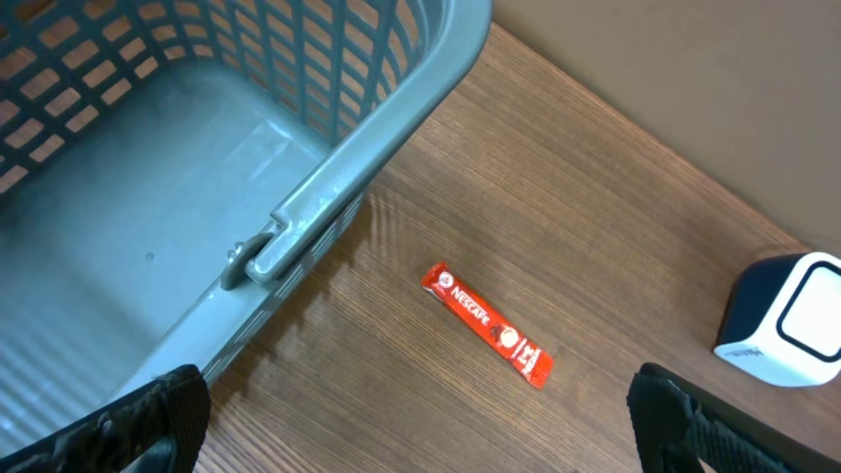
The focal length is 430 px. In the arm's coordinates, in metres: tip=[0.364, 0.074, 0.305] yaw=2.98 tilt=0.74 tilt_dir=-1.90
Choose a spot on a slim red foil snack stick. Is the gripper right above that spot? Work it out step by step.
Slim red foil snack stick: at (530, 360)
Where the gripper would land: (366, 364)
Offset right in the image ≈ 0.160 m
Offset up in the image ≈ 0.006 m
Image right, in the arm's axes = (cos(yaw), sin(yaw)) = (cos(2.98), sin(2.98)) = (-0.987, 0.161)
Image up, in the arm's axes = (-sin(yaw), cos(yaw)) = (-0.161, -0.987)
Move = offset right × image right + offset up × image up = 0.160 × (-0.987, 0.161) + 0.006 × (-0.161, -0.987) = (-0.159, 0.020) m
Goal = tip + move = (0.364, 0.074) + (-0.159, 0.020) = (0.205, 0.094) m
Length of the move = √((-0.159)² + 0.020²) = 0.160 m
Lined up (within 0.02 m)? 0.160 ≥ 0.02, so no
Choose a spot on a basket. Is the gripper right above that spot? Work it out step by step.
Basket: at (208, 117)
Where the gripper would land: (366, 364)
Offset right in the image ≈ -0.166 m
Offset up in the image ≈ 0.230 m
Image right, in the arm's axes = (cos(yaw), sin(yaw)) = (cos(2.98), sin(2.98)) = (-0.987, 0.161)
Image up, in the arm's axes = (-sin(yaw), cos(yaw)) = (-0.161, -0.987)
Move = offset right × image right + offset up × image up = -0.166 × (-0.987, 0.161) + 0.230 × (-0.161, -0.987) = (0.127, -0.254) m
Goal = tip + move = (0.364, 0.074) + (0.127, -0.254) = (0.491, -0.180) m
Length of the move = √(0.127² + (-0.254)²) = 0.284 m
Lined up (within 0.02 m)? 0.284 ≥ 0.02, so no
